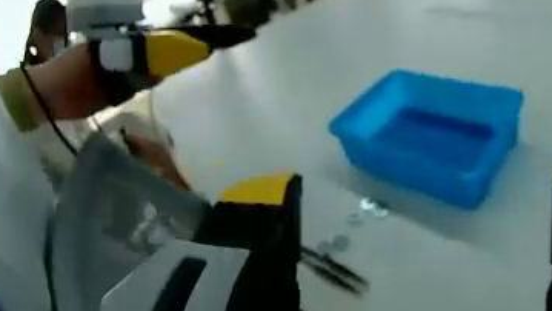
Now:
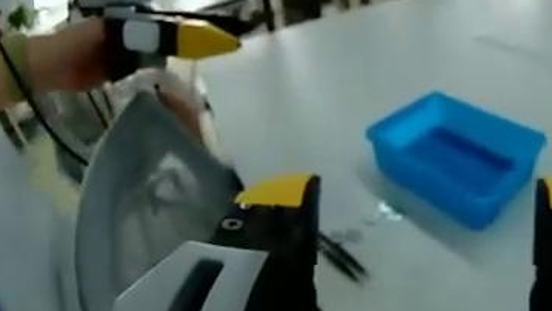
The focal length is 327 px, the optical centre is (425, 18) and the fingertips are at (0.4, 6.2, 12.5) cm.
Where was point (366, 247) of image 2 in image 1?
[356, 252]
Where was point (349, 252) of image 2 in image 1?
[340, 262]
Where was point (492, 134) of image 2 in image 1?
[465, 103]
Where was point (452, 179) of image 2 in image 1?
[432, 158]
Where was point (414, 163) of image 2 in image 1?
[388, 151]
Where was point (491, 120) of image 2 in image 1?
[461, 88]
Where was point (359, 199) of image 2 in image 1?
[337, 200]
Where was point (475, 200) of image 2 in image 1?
[462, 178]
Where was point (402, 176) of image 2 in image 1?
[377, 166]
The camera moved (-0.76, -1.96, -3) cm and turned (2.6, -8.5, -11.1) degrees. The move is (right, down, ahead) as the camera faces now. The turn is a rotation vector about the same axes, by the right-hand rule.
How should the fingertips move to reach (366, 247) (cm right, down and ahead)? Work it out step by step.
Same point in image 1: (356, 252)
Lens distortion: too large to triangulate
Depth by eye ≈ 24.9 cm
Right of the camera ≈ -5.5 cm
Down from the camera ≈ 21.3 cm
From the fingertips = (right, down, depth) − fingertips = (-5.5, 21.3, 24.9) − (0.4, 6.2, 12.5) = (-5.9, 15.1, 12.4) cm
Between the fingers? no
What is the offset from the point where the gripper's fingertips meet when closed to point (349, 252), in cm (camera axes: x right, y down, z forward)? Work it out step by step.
Same point in image 1: (340, 262)
Lens distortion: too large to triangulate
Depth by eye ≈ 24.1 cm
Right of the camera ≈ -7.0 cm
Down from the camera ≈ 21.7 cm
From the fingertips = (right, down, depth) − fingertips = (-7.0, 21.7, 24.1) − (0.4, 6.2, 12.5) = (-7.4, 15.5, 11.6) cm
Between the fingers? no
